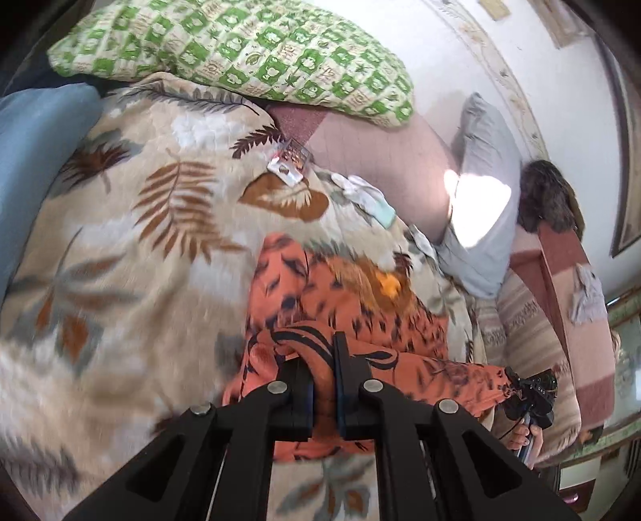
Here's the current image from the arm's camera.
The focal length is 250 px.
<question>Is the point near (287, 170) nearer the camera than the blanket near (119, 240), or is it the reverse? Format: JSON</question>
<answer>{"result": "blanket"}</answer>
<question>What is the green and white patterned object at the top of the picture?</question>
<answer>It is a long pillow or cushion.</answer>
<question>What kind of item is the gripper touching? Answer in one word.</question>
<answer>Clothing</answer>
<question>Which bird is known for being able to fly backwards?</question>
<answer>The hummingbird</answer>
<question>Check whether the spot at (398, 319) lies at a greater depth than the spot at (177, 371). Format: JSON</question>
<answer>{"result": true}</answer>
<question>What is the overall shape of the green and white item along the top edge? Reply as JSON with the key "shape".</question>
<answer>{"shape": "elongated with rounded ends"}</answer>
<question>Let me know the depth of the point near (360, 320). [meters] Roughly is fine. Format: JSON</question>
<answer>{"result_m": 0.34}</answer>
<question>From this vantage point, how far off is the spot at (208, 339)? [meters] Roughly is fine. Format: JSON</question>
<answer>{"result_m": 0.22}</answer>
